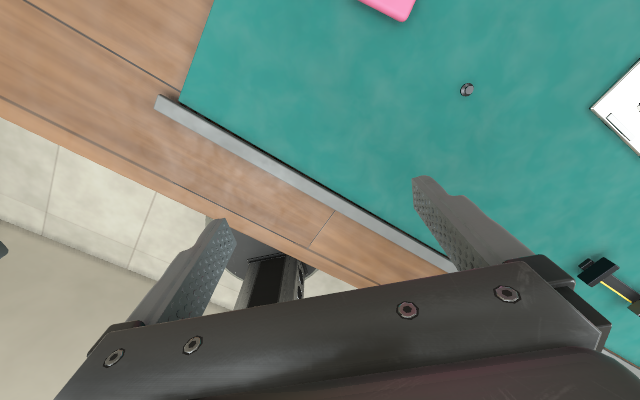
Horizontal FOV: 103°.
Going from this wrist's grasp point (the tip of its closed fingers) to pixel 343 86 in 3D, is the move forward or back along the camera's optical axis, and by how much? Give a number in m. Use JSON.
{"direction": "forward", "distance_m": 0.173}

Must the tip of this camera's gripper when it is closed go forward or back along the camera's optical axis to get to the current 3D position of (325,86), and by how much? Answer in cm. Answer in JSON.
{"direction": "forward", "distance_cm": 17.2}

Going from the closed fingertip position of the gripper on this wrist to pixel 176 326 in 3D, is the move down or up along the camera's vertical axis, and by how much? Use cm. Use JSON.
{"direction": "down", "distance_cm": 2.6}

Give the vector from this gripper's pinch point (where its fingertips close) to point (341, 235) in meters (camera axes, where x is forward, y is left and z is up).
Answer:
(0.283, -0.038, -0.053)

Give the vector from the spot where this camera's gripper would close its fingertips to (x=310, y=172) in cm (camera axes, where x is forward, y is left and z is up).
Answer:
(22.3, 1.3, 4.8)

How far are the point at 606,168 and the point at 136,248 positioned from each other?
1716 mm

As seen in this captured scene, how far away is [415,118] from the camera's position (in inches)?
13.53

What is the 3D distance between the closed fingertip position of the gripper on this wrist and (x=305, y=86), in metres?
0.23

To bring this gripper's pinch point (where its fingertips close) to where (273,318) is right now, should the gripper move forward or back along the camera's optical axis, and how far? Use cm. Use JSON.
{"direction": "back", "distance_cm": 9.1}

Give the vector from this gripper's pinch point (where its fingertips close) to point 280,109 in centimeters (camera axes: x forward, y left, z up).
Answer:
(18.4, 5.1, 12.7)

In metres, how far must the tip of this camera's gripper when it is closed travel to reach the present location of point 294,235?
0.29

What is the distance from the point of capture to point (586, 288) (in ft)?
1.59

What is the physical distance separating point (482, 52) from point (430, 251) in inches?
11.55

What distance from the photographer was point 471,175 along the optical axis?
0.38 meters

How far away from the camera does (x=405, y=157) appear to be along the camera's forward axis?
14.47 inches

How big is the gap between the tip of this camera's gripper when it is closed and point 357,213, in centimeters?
25.1

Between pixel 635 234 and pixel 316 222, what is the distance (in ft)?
1.78

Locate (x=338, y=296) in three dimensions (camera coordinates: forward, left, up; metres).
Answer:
(0.063, -0.005, -0.024)

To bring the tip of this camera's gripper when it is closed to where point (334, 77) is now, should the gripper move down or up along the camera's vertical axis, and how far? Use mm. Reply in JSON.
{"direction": "up", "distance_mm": 162}

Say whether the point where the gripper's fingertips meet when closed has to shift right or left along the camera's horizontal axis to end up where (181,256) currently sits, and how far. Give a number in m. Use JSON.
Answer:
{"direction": "left", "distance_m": 0.066}
